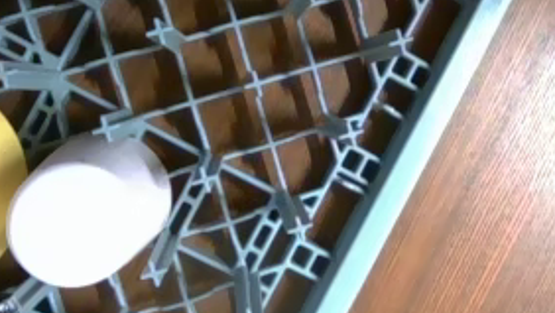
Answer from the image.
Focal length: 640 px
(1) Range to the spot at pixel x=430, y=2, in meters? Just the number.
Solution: 0.395
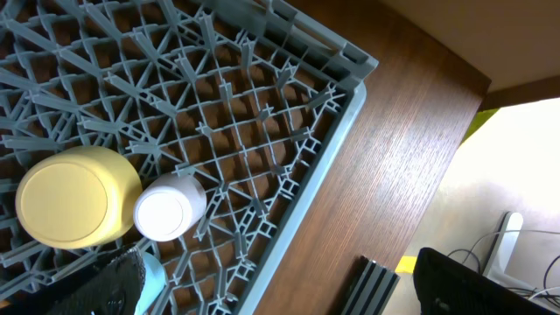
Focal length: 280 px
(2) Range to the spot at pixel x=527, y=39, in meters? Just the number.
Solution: 0.363
